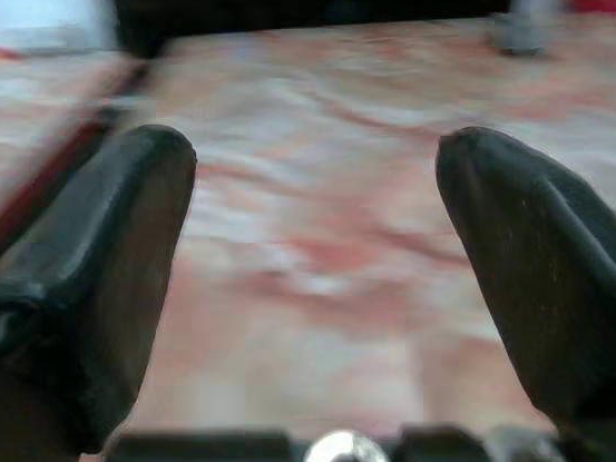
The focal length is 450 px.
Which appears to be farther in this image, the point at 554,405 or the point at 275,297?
the point at 275,297

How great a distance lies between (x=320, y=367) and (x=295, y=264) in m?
0.066

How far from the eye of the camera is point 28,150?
0.414 metres

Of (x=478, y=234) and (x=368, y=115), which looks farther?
(x=368, y=115)

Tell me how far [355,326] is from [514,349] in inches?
4.93

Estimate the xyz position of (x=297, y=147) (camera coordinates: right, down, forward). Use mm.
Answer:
(-8, -67, 357)

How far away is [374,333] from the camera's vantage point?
193 mm

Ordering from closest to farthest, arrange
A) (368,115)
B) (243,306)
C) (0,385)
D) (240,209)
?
(0,385)
(243,306)
(240,209)
(368,115)

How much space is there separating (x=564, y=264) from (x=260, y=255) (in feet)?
0.619

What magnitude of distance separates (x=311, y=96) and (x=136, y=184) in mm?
431

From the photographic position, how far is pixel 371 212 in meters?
0.271

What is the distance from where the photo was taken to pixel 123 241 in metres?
0.061

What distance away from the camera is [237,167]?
1.085 ft

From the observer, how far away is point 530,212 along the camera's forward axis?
0.066m

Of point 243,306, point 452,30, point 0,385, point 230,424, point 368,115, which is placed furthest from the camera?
point 452,30

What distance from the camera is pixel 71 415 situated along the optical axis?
6.4cm

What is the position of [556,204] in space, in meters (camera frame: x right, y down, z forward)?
(0.035, -0.004, 0.063)

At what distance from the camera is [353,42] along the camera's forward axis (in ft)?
2.369

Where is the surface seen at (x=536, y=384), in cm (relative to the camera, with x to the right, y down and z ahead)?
(3.5, 2.4, 6.9)

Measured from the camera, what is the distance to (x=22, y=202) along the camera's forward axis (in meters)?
0.337

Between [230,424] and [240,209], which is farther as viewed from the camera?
[240,209]

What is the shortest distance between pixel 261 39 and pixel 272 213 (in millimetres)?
584

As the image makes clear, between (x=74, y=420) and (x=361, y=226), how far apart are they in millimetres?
206
